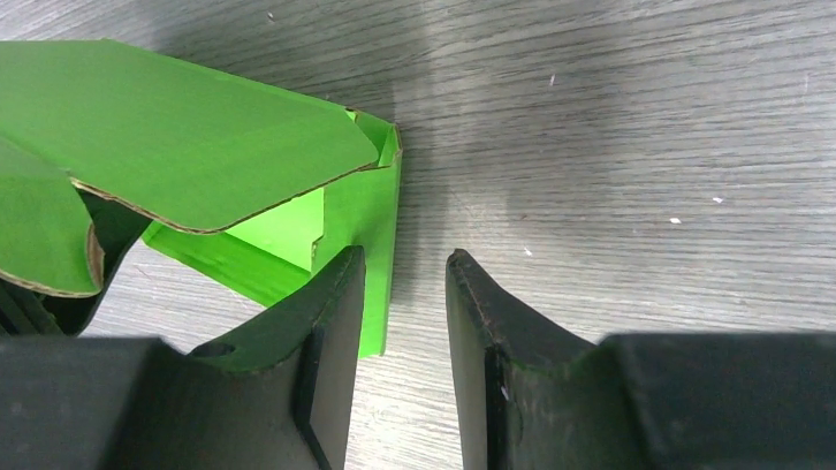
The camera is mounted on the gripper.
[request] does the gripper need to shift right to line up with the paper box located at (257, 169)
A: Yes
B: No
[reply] B
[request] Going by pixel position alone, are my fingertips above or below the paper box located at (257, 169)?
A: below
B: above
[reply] A
